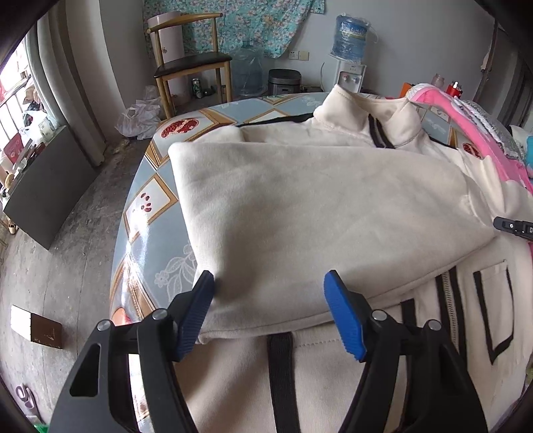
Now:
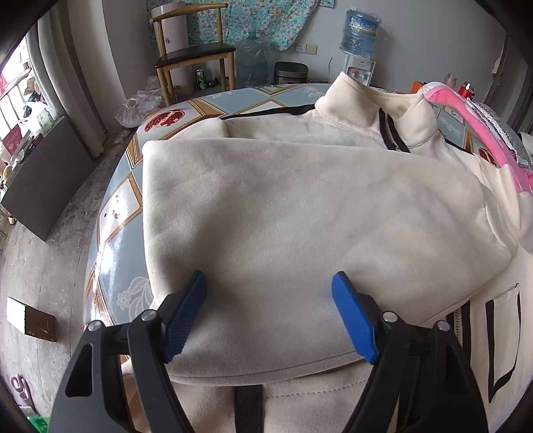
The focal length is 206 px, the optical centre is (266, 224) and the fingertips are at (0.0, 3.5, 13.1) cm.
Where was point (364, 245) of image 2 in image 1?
[363, 222]
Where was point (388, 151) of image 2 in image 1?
[378, 149]
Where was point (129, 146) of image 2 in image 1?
[148, 150]
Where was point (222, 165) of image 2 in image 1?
[245, 163]
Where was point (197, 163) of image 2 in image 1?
[224, 161]
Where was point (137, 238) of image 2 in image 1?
[170, 225]
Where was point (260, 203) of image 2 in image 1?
[278, 191]
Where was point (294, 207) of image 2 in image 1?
[305, 195]
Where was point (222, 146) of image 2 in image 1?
[242, 148]
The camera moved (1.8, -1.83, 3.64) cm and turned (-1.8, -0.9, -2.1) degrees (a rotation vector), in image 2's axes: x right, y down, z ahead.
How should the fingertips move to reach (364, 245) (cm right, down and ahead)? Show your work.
Same point in image 1: (363, 222)
Lens distortion: too large to triangulate
Estimated depth ≈ 12.3 cm
Right of the camera ≈ 6.4 cm
Down from the camera ≈ 1.4 cm
Offset = (right, down, depth) - fingertips = (6.4, 1.4, 12.3) - (0.0, 3.5, 13.1) = (6.4, -2.1, -0.8) cm
Would closing now pinch that exact spot? no
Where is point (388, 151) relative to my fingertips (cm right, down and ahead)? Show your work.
Same point in image 1: (378, 149)
Lens distortion: too large to triangulate
Estimated depth ≈ 16.8 cm
Right of the camera ≈ 12.1 cm
Down from the camera ≈ -7.3 cm
Offset = (right, down, depth) - fingertips = (12.1, -7.3, 16.8) - (0.0, 3.5, 13.1) = (12.1, -10.8, 3.7) cm
Would closing now pinch that exact spot? no
